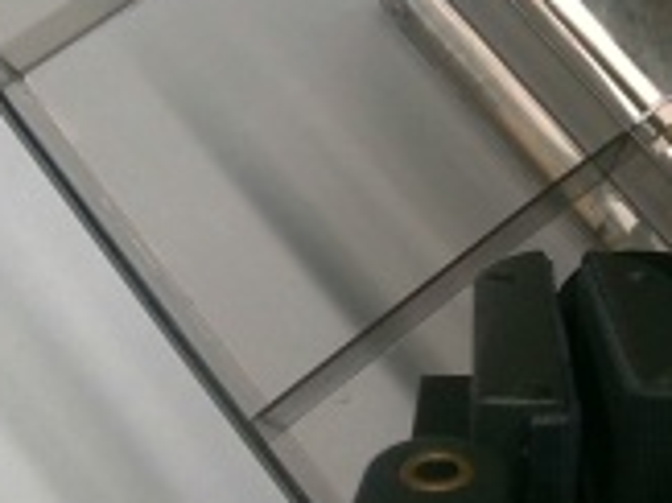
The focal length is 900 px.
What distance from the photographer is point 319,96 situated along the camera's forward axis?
0.732 ft

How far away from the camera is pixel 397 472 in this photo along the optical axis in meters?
0.072

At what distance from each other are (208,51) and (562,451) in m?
0.175

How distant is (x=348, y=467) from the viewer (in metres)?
0.195

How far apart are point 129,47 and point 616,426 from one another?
183 mm

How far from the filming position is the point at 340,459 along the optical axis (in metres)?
0.195

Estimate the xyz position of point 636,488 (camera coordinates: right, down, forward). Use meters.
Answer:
(0.026, 0.021, 0.074)

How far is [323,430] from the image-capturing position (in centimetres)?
19.8

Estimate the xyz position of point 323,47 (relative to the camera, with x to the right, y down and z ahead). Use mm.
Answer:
(-2, -51, 227)

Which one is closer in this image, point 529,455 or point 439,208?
point 529,455

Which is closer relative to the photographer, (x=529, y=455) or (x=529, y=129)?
(x=529, y=455)

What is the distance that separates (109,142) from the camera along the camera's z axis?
222 mm

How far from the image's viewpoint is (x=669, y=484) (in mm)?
73

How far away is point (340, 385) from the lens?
0.200m

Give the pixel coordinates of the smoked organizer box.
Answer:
[142,278]

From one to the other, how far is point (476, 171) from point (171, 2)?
8.7cm

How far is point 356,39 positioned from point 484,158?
0.045 meters
